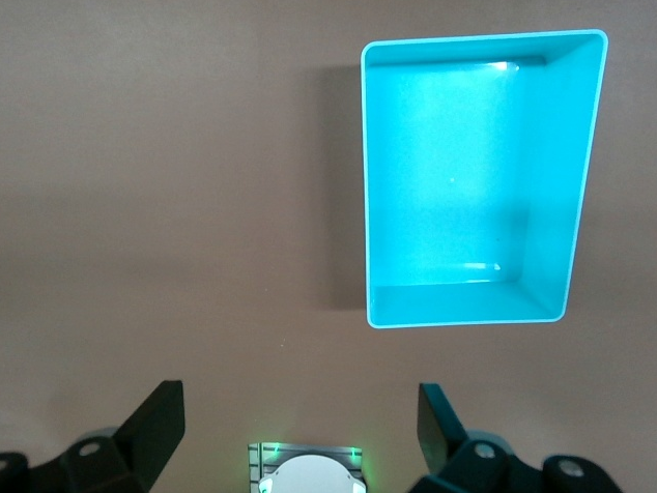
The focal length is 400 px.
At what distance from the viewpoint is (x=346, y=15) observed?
47.7 centimetres

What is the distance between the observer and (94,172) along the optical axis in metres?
0.544

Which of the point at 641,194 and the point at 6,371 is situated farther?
the point at 6,371

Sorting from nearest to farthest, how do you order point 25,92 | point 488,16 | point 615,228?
point 488,16, point 25,92, point 615,228

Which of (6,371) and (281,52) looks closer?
(281,52)

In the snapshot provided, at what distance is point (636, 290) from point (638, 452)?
0.312m

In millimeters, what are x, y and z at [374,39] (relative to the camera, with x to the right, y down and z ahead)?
(56, -252, 485)

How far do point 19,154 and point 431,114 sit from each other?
551 mm

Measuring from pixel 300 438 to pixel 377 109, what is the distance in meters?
0.545

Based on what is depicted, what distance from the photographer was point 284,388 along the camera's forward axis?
650 millimetres

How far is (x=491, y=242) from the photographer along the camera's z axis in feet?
1.851

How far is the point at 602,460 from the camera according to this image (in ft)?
2.250

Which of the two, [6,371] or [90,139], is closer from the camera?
[90,139]

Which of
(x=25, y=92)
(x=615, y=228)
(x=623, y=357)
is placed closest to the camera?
(x=25, y=92)

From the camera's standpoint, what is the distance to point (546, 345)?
24.24 inches

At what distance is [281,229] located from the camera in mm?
564

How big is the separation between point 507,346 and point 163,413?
597mm

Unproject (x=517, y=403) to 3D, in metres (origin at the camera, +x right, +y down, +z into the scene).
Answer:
(0.311, 0.258, 0.651)

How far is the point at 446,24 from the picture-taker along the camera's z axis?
478 millimetres

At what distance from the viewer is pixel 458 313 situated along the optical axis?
506mm

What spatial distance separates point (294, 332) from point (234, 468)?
0.986 feet

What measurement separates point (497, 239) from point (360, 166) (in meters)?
0.221

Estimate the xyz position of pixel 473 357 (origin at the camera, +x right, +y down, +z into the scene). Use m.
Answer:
(0.227, 0.175, 0.625)
